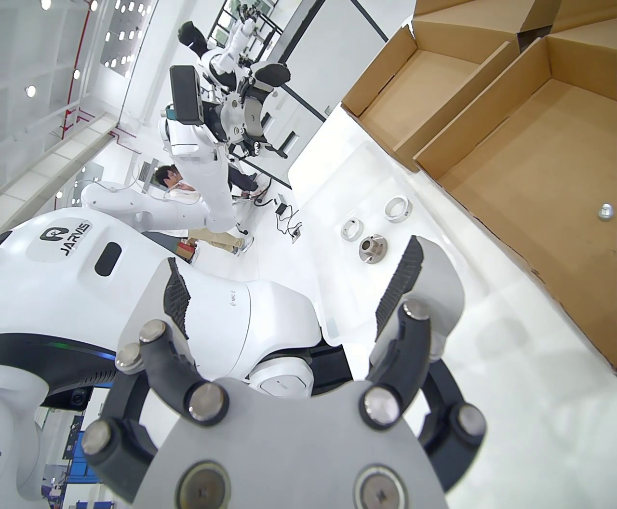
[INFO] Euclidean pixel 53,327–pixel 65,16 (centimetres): 655.1
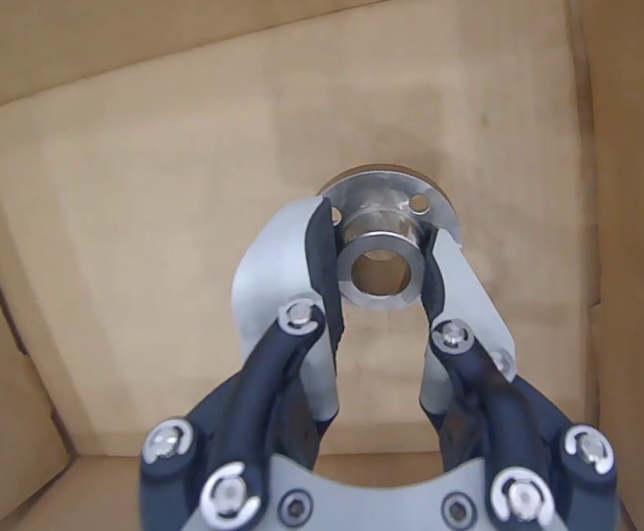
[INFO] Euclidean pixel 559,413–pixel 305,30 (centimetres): 15.5
